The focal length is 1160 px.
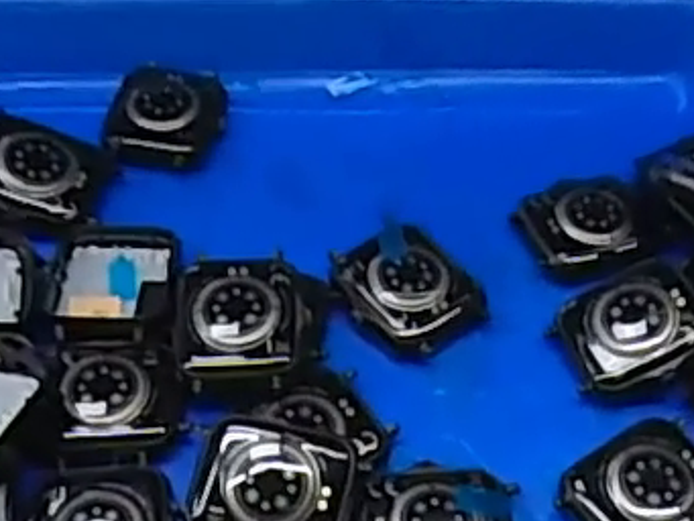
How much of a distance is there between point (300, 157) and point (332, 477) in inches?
5.26

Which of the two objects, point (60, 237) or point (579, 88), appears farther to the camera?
point (579, 88)

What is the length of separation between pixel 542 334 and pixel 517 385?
20 millimetres

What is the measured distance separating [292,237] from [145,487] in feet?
0.31

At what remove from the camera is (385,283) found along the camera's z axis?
35.0 cm

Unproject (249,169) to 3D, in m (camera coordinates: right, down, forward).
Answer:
(-0.032, -0.030, 0.390)

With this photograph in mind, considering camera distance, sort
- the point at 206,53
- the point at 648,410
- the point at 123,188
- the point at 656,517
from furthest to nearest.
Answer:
the point at 206,53 → the point at 123,188 → the point at 648,410 → the point at 656,517

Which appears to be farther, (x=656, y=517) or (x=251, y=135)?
(x=251, y=135)

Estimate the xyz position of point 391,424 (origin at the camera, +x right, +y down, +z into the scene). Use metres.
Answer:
(0.013, 0.046, 0.323)

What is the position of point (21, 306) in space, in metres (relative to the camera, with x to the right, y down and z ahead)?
(-0.094, 0.014, 0.341)

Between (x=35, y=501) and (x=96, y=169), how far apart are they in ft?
0.41

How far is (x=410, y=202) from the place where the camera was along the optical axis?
0.38m

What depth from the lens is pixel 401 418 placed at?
0.33 metres

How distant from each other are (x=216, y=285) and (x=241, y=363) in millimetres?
26

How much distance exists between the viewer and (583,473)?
0.31 metres

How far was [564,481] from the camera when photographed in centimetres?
31.3

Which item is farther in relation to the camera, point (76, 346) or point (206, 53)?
point (206, 53)

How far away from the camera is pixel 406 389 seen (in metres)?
0.34

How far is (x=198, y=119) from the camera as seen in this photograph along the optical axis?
40.0 centimetres

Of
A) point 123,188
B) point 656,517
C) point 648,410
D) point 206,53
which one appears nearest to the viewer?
point 656,517

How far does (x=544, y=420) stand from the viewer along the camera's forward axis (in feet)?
1.08

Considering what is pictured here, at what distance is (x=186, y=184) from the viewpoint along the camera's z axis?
0.38 meters

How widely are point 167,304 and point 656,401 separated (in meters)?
0.15
